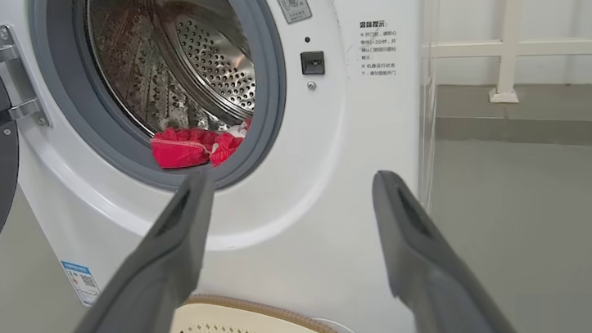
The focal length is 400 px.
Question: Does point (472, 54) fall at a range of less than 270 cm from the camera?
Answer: yes

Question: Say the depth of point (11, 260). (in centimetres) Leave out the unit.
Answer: 94.7

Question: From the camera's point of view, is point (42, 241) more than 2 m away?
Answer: no

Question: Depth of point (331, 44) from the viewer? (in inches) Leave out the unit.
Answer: 14.1

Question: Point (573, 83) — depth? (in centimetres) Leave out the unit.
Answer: 126.0

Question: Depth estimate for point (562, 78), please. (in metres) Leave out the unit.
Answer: 1.266

